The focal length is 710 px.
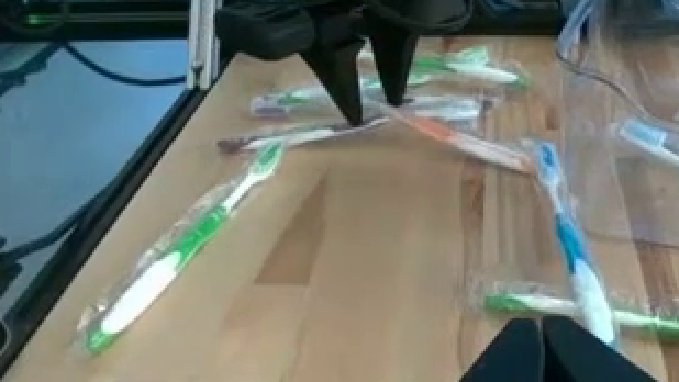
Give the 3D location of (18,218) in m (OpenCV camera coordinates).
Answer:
(-0.819, 0.076, 2.058)

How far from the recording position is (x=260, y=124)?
1.804ft

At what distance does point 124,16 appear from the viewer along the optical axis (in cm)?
73.6

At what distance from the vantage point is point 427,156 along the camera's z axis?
48.6 cm

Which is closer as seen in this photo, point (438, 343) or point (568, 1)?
point (438, 343)

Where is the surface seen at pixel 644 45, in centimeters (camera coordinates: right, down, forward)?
(27.1, -13.1, 60.0)

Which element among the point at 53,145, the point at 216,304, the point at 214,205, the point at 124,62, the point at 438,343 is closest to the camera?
the point at 438,343

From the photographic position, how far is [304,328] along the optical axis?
1.187 ft

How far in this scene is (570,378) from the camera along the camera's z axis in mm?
77

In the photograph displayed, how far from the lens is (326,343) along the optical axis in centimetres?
35.0

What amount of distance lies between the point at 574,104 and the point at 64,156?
215.4cm

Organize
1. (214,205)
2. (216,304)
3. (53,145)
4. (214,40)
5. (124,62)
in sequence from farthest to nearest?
(53,145) → (124,62) → (214,40) → (214,205) → (216,304)

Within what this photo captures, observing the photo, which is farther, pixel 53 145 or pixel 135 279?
pixel 53 145

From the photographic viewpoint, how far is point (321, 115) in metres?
0.545

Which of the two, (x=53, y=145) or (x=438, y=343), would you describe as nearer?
(x=438, y=343)

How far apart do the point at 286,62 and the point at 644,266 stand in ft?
1.247

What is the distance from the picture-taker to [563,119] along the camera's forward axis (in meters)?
0.392

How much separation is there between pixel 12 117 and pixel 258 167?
2356mm

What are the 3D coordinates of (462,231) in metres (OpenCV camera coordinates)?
(0.072, 0.024, 0.410)

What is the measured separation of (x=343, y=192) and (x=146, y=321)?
142 millimetres

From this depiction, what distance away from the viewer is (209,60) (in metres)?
0.629

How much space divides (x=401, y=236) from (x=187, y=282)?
4.67 inches

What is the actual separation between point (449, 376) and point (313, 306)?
0.286ft
